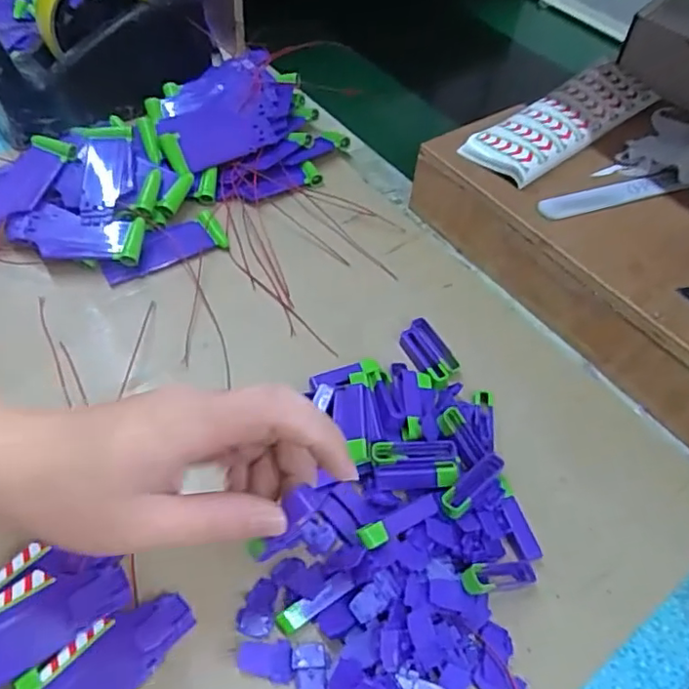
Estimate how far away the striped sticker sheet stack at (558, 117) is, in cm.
45.0
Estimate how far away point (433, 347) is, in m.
0.374
